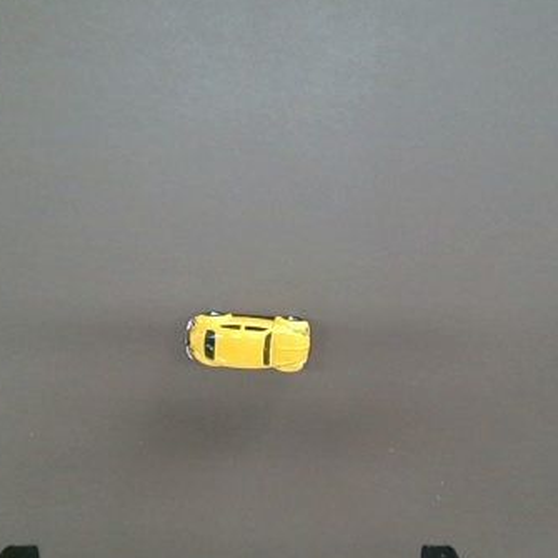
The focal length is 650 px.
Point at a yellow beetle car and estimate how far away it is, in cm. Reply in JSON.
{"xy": [222, 340], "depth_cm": 55.5}
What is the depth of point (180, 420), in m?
0.61
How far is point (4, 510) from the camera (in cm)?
62.5
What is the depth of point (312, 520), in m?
0.63
